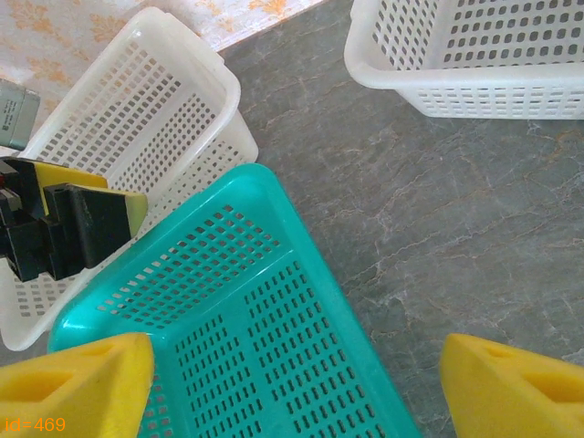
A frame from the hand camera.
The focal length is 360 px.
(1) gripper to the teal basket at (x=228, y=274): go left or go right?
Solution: left
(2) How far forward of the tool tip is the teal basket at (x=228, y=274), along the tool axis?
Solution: around 22.1 centimetres
